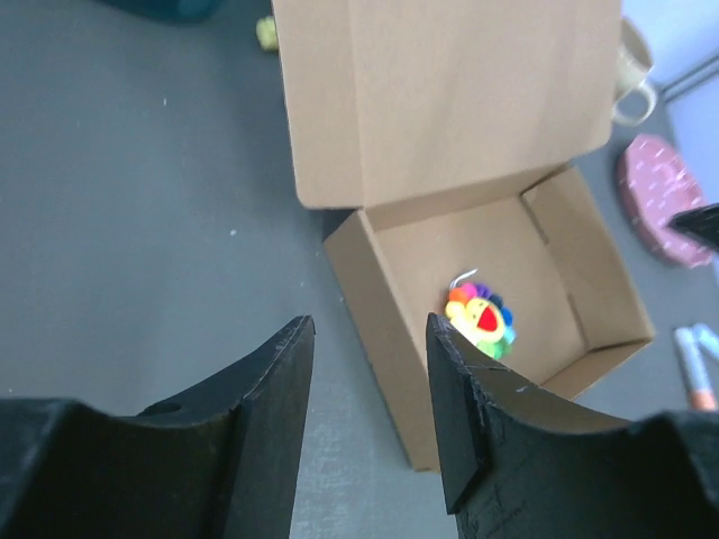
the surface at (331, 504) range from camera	28.0cm
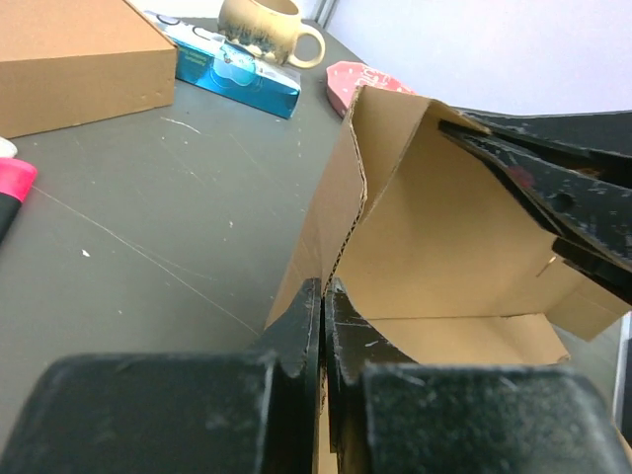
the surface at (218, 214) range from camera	33.7cm
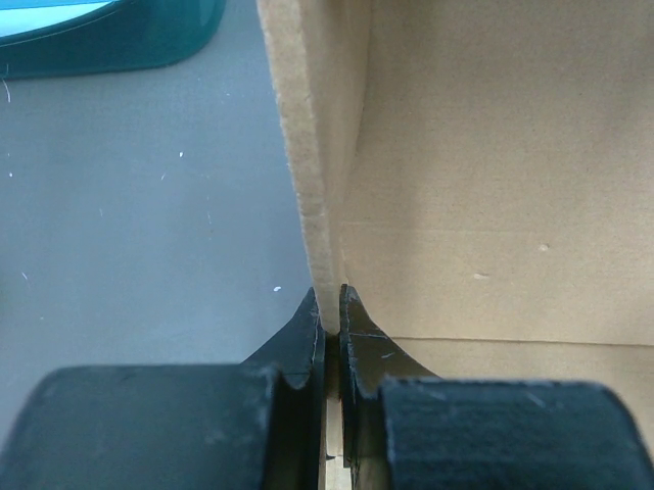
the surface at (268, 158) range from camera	24.8cm
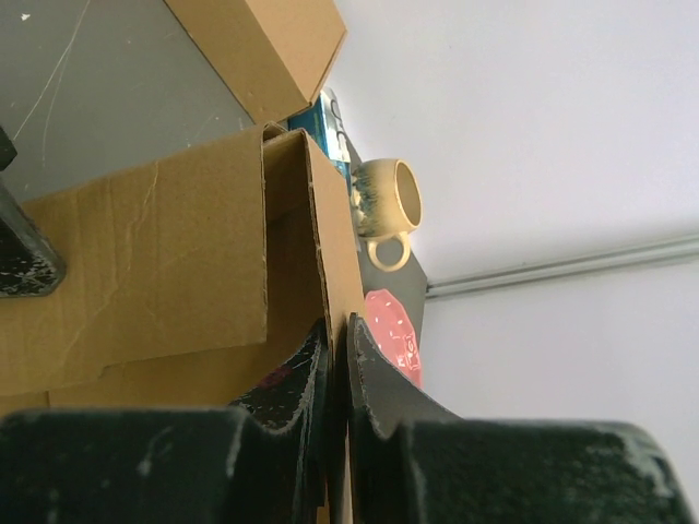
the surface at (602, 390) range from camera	56.7cm
